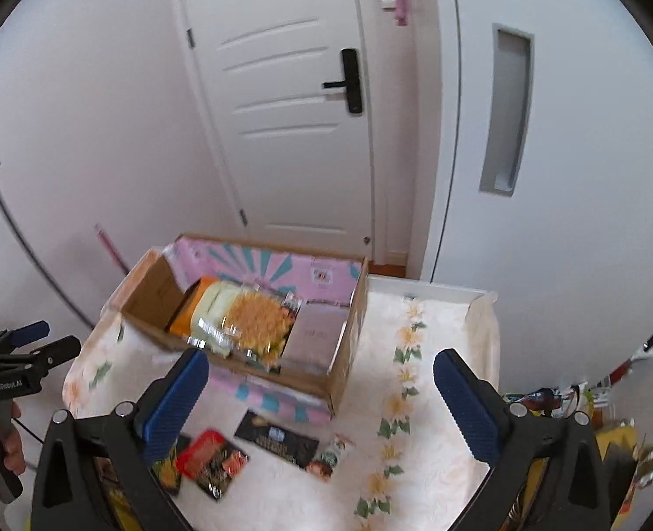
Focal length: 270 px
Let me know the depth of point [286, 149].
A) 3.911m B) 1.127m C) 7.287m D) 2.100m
B
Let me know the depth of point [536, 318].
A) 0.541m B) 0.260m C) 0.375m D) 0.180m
C
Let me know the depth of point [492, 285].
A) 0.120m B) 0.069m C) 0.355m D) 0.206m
C
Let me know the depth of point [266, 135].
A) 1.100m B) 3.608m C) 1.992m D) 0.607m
A
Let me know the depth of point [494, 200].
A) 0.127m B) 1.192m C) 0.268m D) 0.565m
C
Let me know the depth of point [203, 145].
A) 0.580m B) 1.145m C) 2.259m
B
